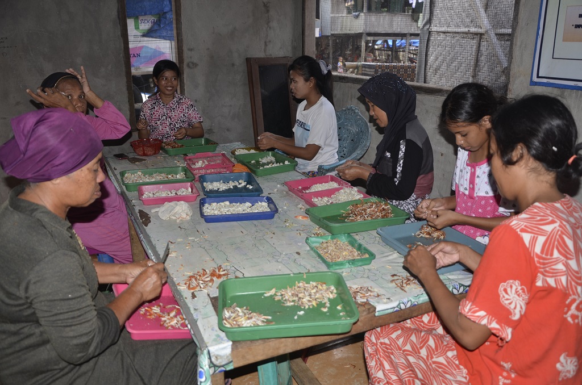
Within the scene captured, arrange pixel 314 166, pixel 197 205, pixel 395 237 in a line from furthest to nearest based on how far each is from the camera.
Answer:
pixel 314 166, pixel 197 205, pixel 395 237

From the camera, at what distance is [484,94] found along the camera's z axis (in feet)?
8.78

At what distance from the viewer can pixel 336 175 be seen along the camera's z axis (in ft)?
14.0

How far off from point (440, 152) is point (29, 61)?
16.4 ft

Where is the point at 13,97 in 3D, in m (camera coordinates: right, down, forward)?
(-3.41, -1.17, 5.27)

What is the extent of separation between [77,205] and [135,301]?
492 millimetres

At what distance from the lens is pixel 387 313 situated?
1.87 metres

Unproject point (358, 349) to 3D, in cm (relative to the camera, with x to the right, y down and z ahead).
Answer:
(54, 125, 341)

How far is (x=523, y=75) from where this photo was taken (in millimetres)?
3650

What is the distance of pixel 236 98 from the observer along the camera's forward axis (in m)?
6.70

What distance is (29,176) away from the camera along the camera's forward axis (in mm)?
1649

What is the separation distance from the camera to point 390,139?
346 cm

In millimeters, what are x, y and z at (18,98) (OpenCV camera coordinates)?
(-3375, -1165, 5293)

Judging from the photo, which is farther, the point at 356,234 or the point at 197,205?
the point at 197,205

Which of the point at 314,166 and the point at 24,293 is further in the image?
the point at 314,166

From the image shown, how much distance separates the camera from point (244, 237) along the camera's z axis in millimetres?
2572

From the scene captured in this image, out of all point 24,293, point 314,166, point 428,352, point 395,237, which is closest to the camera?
point 24,293

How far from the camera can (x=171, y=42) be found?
607 cm

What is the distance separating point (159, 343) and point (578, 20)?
354cm

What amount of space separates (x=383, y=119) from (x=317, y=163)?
122 centimetres

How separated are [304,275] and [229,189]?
160 centimetres

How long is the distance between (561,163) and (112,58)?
220 inches
